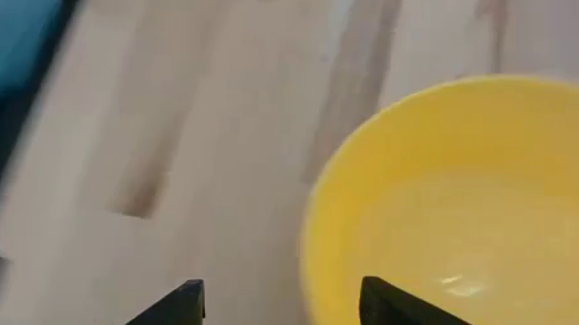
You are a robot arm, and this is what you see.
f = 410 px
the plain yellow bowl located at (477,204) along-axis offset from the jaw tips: 6.0 cm
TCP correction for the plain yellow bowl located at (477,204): Right: 8.4 cm and up: 0.6 cm
